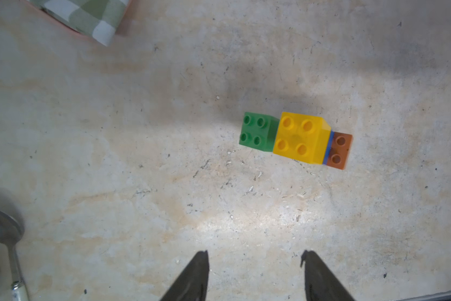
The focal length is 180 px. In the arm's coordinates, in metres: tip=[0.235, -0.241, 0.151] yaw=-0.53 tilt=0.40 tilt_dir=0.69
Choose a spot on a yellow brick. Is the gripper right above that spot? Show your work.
Yellow brick: at (304, 131)
Spot straight below the gripper: (234, 183)
Error right in the image ≈ 0.044 m
Error up in the image ≈ 0.061 m
Image right, in the arm's axes = (cos(yaw), sin(yaw)) = (cos(-0.53), sin(-0.53)) = (0.863, -0.506)
Image up, in the arm's axes = (-sin(yaw), cos(yaw)) = (0.506, 0.863)
Move = error right × image right + error up × image up = 0.044 × (0.863, -0.506) + 0.061 × (0.506, 0.863) = (0.069, 0.030) m
Goal = tip + move = (0.235, -0.241) + (0.069, 0.030) = (0.304, -0.211) m
Distance to move = √(0.069² + 0.030²) = 0.075 m
Lined up (within 0.02 m)? 0.075 ≥ 0.02, so no
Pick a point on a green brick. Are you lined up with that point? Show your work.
Green brick: at (259, 126)
Spot straight below the gripper: (234, 183)
Error right in the image ≈ 0.020 m
Error up in the image ≈ 0.065 m
Image right, in the arm's axes = (cos(yaw), sin(yaw)) = (cos(-0.53), sin(-0.53)) = (0.863, -0.506)
Image up, in the arm's axes = (-sin(yaw), cos(yaw)) = (0.506, 0.863)
Move = error right × image right + error up × image up = 0.020 × (0.863, -0.506) + 0.065 × (0.506, 0.863) = (0.050, 0.046) m
Goal = tip + move = (0.235, -0.241) + (0.050, 0.046) = (0.285, -0.195) m
Distance to move = √(0.050² + 0.046²) = 0.068 m
Lined up (within 0.02 m)? 0.068 ≥ 0.02, so no
